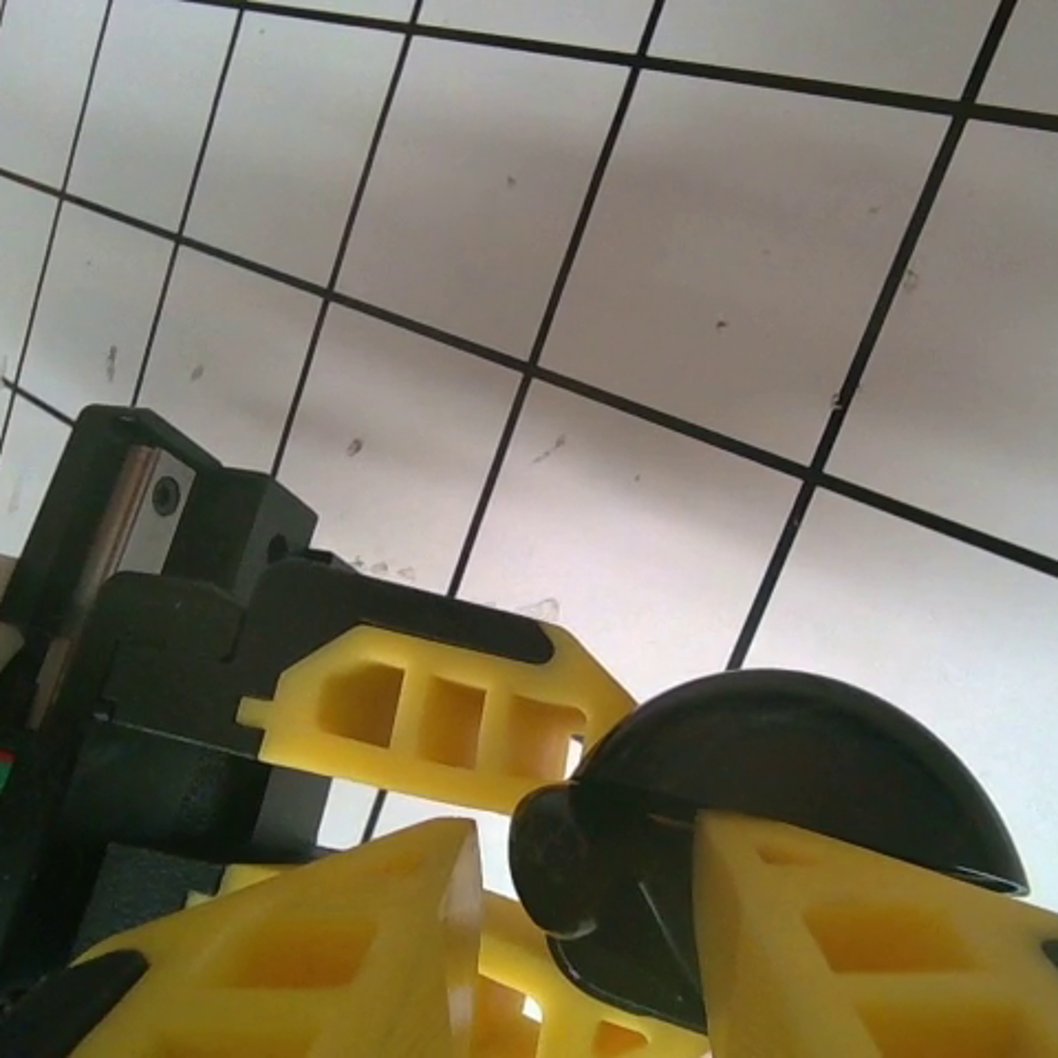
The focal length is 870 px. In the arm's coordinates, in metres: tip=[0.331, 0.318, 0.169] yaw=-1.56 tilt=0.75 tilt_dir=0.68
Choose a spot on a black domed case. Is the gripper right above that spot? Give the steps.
Black domed case: at (799, 772)
Where the gripper would land: (585, 859)
Error right in the image ≈ 0.021 m
Error up in the image ≈ 0.009 m
Image right, in the arm's axes = (cos(yaw), sin(yaw)) = (cos(-1.56), sin(-1.56)) = (0.011, -1.000)
Image up, in the arm's axes = (-sin(yaw), cos(yaw)) = (1.000, 0.011)
Move = error right · image right + error up · image up = 0.021 · (0.011, -1.000) + 0.009 · (1.000, 0.011) = (0.009, -0.021) m
Target = tip + move = (0.331, 0.318) + (0.009, -0.021) = (0.340, 0.297) m
Distance to move = √(0.009² + (-0.021)²) = 0.023 m
Lined up (within 0.02 m)? 0.023 ≥ 0.02, so no
